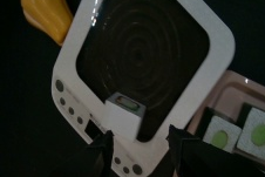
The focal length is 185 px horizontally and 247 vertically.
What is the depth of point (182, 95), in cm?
21.7
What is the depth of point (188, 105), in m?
0.218
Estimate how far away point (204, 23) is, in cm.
19.7
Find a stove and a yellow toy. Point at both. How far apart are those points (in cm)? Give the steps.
Stove: at (144, 66), depth ≈ 22.9 cm
Yellow toy: at (47, 8), depth ≈ 23.1 cm
Difference in the image plane ≈ 13.5 cm
Depth difference = 23.1 - 22.9 = 0.2 cm
Straight-line distance = √(difference in the image plane² + depth difference²) = √(13.5² + 0.2²) = 13.5 cm
